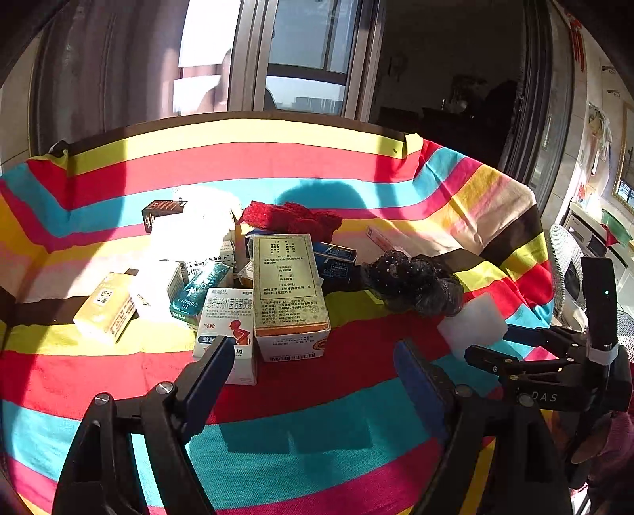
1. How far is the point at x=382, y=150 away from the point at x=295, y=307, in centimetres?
approximately 44.3 cm
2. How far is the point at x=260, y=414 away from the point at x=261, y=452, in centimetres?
approximately 2.9 cm
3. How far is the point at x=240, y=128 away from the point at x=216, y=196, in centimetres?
approximately 16.4 cm
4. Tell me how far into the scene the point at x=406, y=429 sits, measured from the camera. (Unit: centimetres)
approximately 14.9 cm
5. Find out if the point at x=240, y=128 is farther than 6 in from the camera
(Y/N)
Y
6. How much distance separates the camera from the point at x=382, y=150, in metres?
approximately 0.461 m
